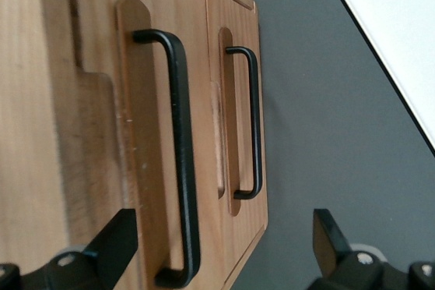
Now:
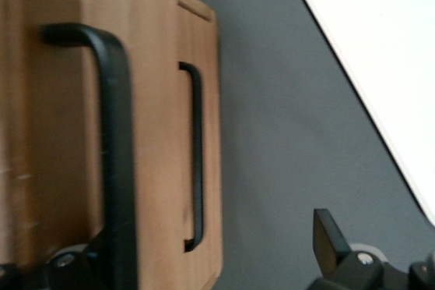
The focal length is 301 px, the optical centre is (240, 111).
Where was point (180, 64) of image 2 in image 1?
[238, 47]
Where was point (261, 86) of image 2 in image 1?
[298, 65]
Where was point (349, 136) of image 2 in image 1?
[377, 105]
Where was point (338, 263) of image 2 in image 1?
on the gripper
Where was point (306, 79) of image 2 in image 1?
[338, 57]
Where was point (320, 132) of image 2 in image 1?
[352, 103]
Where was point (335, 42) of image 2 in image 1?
[364, 24]
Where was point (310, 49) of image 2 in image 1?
[342, 31]
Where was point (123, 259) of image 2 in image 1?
on the gripper
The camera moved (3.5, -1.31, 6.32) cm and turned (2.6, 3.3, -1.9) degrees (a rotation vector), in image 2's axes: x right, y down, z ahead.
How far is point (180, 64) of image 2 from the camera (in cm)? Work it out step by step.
Match in image 1: (238, 47)
Lens distortion: small
Corrected for the turn = (238, 47) rotated by (-2.6, -3.3, 1.9) degrees = (223, 61)
Parallax in x = 223 - 180 = 43 px
Pixels from centre = 223 - 240 = -17 px
Depth = (focal length × move right - pixels from centre × move ahead) / parallax = (301 × 3.5 - (-17) × 6.32) / 43 = (1053.5 - (-107.44)) / 43 = 1160.94 / 43 = 27.0 cm
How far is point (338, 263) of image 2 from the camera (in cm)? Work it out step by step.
Match in image 1: it moves with the camera, so can't triangulate
Estimated depth ≈ 10.2 cm
